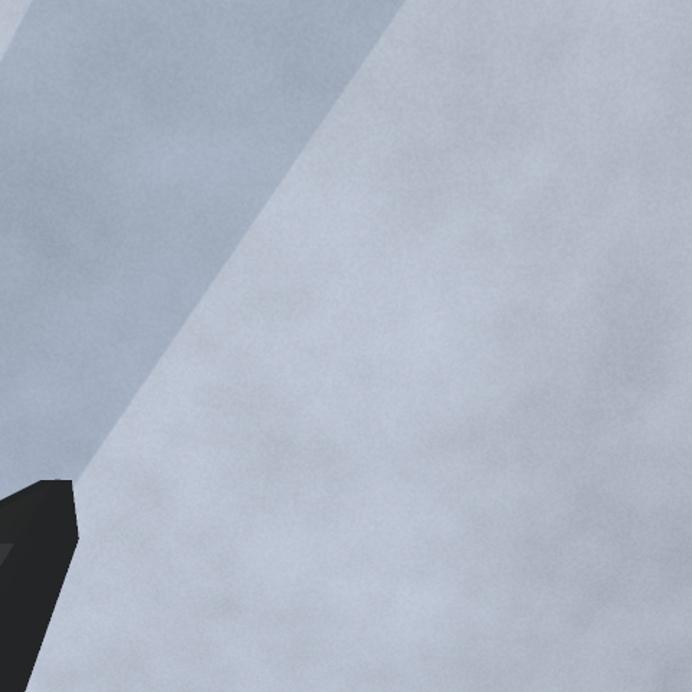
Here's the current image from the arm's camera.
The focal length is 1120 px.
Checking the spot at (473, 26) against the spot at (434, 643), the one nearer my gripper is the spot at (473, 26).
To be aimed dead at the spot at (633, 87), I should move in my camera view up.
The forward offset of the spot at (633, 87) from the gripper's fingertips along the tool axis is fourteen centimetres.
